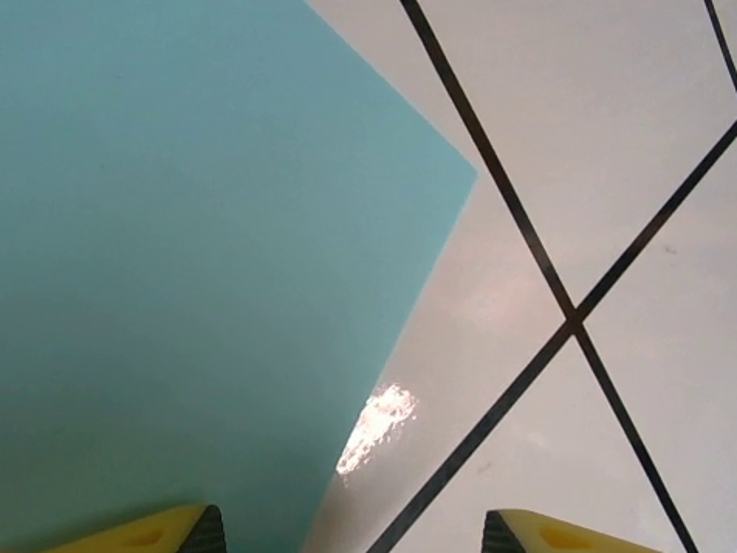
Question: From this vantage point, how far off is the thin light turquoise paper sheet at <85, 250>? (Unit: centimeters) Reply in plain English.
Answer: The distance from the camera to the thin light turquoise paper sheet at <85, 250> is 8.6 centimeters.

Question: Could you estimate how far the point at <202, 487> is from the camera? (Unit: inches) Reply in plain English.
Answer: From the lens, the point at <202, 487> is about 3.7 inches away.

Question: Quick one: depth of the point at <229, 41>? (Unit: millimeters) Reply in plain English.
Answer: The point at <229, 41> has a depth from the camera of 99 millimeters.

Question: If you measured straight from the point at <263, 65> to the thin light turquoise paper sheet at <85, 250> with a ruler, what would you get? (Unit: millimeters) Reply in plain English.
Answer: From the point at <263, 65> to the thin light turquoise paper sheet at <85, 250> it is 42 millimeters.

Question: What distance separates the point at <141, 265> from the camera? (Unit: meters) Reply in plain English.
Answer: Relative to the camera, the point at <141, 265> sits at a depth of 0.090 meters.

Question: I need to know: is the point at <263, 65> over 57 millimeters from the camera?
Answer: Yes

